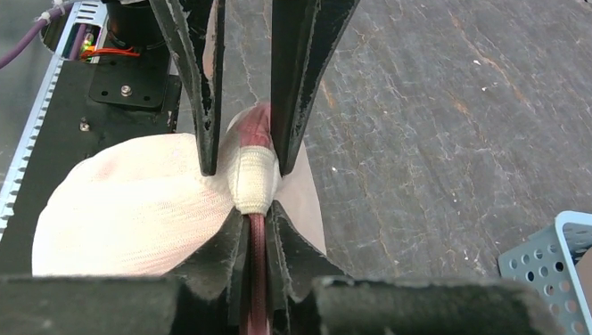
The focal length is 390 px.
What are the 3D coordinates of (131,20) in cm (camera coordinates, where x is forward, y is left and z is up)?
(35.8, 15.9, 14.2)

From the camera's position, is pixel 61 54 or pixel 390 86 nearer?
pixel 61 54

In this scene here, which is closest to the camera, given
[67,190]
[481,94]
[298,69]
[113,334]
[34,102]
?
[113,334]

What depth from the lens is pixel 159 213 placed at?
16.0 cm

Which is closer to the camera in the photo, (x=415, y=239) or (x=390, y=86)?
(x=415, y=239)

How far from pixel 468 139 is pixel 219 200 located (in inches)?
15.23

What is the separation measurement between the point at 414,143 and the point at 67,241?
1.202 ft

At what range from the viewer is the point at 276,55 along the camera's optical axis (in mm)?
140

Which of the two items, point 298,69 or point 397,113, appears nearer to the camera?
point 298,69

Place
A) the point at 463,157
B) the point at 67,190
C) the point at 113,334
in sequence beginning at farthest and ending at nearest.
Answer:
the point at 463,157
the point at 67,190
the point at 113,334

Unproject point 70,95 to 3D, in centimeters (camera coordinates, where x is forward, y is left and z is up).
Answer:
(35.2, 21.7, 6.9)

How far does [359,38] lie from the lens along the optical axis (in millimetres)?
504

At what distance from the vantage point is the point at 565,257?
309mm

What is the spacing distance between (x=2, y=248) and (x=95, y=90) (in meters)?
0.162

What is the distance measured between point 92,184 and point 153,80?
0.233 meters

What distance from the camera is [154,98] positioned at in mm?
370

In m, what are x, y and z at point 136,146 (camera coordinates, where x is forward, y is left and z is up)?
(0.187, 0.080, 0.010)

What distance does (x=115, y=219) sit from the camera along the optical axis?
16.2 centimetres

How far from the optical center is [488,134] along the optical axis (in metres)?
0.476

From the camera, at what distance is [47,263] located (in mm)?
159

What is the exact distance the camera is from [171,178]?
0.170m

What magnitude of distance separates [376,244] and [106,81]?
0.305 m

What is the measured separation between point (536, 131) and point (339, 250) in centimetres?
31.9
